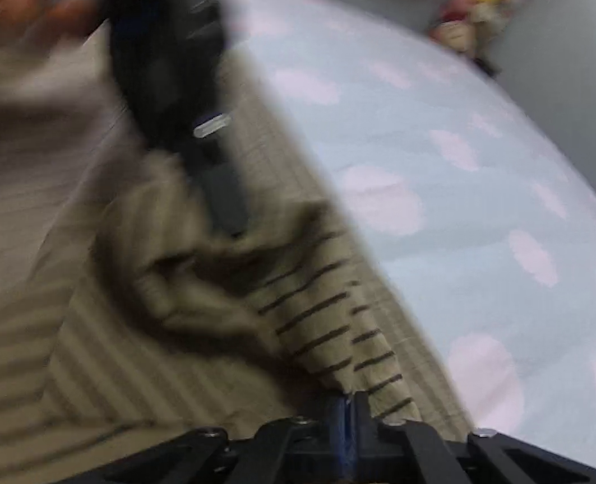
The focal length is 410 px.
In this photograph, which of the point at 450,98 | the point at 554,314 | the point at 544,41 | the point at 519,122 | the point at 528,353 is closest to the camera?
the point at 528,353

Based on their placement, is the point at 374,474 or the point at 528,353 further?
the point at 528,353

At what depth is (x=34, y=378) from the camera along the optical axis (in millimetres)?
130

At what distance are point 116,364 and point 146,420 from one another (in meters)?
0.024

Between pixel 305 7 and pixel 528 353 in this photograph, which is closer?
pixel 528 353

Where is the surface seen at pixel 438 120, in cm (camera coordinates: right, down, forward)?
(16.7, -15.4, 48.6)

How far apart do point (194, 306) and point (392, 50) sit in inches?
24.17

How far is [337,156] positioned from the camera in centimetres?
31.6

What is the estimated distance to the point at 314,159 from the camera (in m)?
0.299

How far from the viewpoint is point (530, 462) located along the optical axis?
67 mm

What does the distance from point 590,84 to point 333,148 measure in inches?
60.32

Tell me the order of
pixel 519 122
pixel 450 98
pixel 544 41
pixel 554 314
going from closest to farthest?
pixel 554 314 < pixel 450 98 < pixel 519 122 < pixel 544 41

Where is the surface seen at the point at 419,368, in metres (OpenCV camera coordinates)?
(0.062, 0.064, 0.204)

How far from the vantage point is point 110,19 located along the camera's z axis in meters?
0.166

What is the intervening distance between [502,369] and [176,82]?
0.802 ft

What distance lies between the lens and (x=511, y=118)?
0.726m

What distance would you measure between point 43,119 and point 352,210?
0.209 metres

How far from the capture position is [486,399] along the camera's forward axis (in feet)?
0.702

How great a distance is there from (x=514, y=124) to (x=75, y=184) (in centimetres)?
76.0

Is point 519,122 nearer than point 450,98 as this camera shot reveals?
No

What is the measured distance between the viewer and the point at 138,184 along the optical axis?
212mm

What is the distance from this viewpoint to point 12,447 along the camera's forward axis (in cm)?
11.1

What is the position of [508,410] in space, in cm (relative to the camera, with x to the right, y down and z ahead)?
(12.4, 9.8, 21.4)
